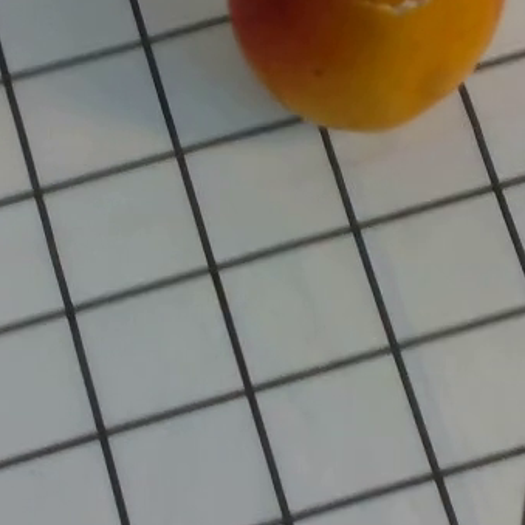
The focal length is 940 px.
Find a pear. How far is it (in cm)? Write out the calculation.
Position in the image: (370, 13)
Opposite edges: (233, 24), (497, 24)
Size in the image = 497 - 233 = 264 px
Real size ≈ 8.5 cm
Distance = focal length × real size / size in the image = 940 × 8.5 / 264 = 30.3 cm
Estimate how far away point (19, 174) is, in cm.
34.7
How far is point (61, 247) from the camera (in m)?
0.340
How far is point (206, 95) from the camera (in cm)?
35.2
